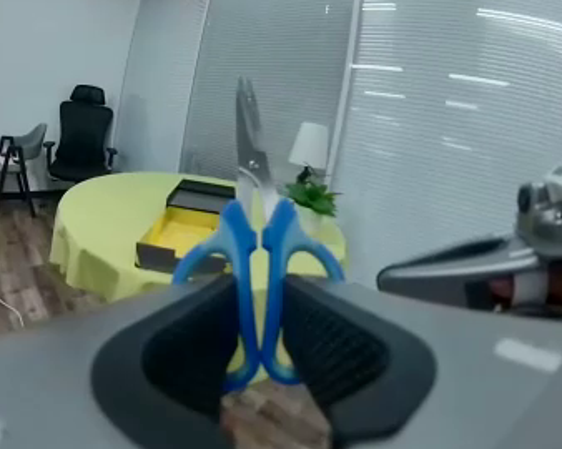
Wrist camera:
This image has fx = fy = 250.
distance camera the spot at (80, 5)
1280 mm.
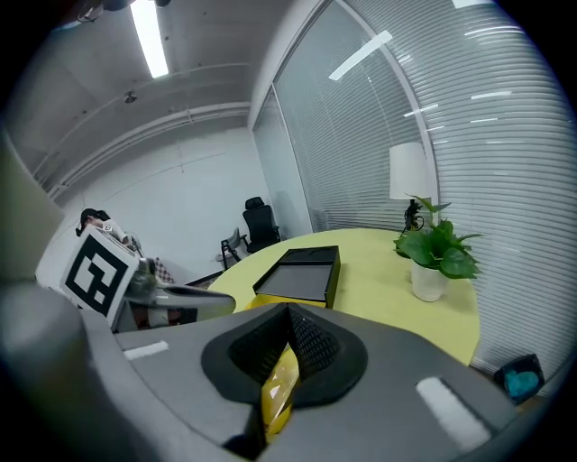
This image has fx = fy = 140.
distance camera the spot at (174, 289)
142 mm.
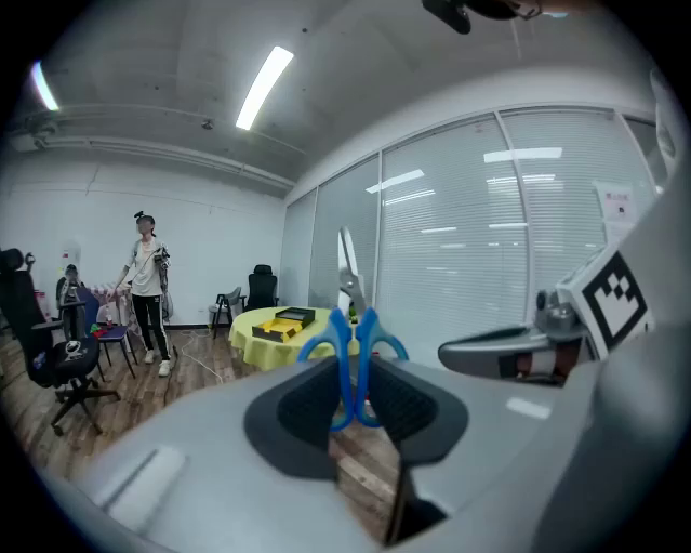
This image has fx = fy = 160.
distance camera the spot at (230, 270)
2551 mm.
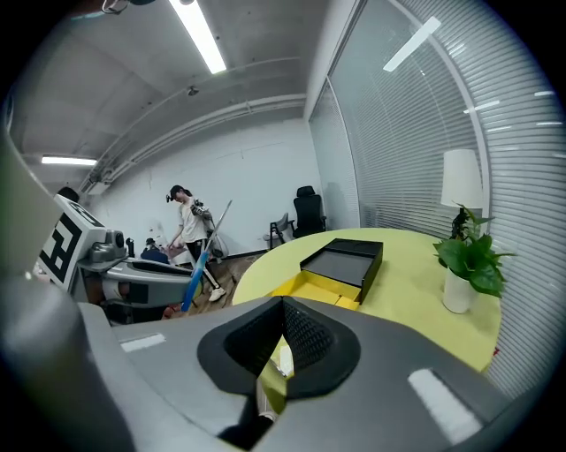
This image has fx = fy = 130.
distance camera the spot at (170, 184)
2413 mm.
